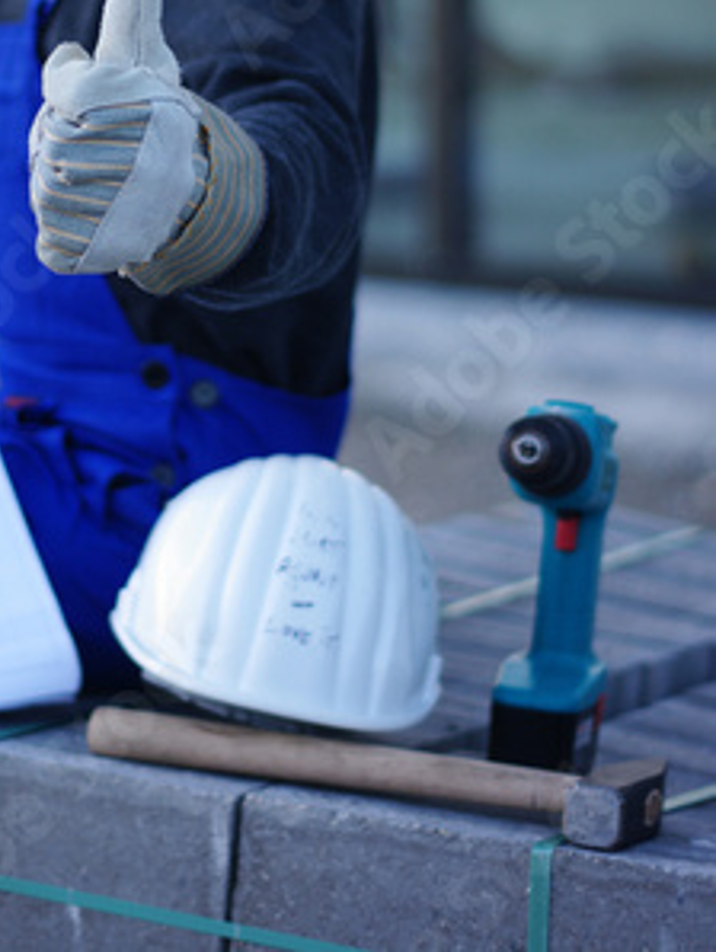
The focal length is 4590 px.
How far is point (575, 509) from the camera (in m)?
2.763
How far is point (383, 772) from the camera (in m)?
2.633
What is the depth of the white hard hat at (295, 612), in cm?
268.7
